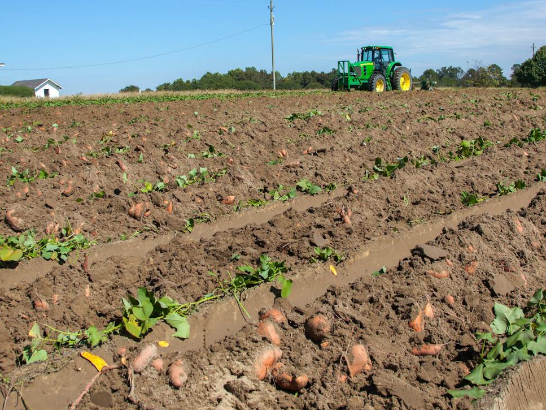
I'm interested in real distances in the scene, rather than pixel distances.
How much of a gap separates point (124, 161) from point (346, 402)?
5.76m

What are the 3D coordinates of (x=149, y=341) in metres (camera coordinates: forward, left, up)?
(3.76, 0.77, -0.83)

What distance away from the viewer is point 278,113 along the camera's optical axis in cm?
1621

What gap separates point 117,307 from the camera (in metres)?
4.18

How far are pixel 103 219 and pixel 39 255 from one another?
3.28ft

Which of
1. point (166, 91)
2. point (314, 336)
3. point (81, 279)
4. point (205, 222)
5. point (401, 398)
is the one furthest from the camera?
point (166, 91)

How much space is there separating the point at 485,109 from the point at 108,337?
48.8 feet

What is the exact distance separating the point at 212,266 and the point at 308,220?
1309 millimetres

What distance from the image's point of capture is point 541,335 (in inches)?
136

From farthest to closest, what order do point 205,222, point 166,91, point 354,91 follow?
point 166,91
point 354,91
point 205,222

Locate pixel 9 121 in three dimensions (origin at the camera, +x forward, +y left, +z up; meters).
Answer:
(16.08, 7.18, 2.26)

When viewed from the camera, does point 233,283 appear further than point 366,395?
Yes

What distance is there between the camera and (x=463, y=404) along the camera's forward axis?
3.09m

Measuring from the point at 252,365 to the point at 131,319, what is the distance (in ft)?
2.72

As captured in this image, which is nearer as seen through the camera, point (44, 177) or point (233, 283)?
point (233, 283)

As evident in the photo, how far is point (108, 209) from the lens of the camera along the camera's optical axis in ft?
20.7

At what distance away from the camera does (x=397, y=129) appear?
12128mm

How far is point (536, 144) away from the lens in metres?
9.75

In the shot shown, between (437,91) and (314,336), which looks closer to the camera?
(314,336)

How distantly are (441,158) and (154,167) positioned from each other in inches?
164

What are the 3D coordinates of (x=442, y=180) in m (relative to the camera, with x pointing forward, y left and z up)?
(7.31, -2.02, 0.30)

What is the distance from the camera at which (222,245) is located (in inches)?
205

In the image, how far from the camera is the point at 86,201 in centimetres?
656
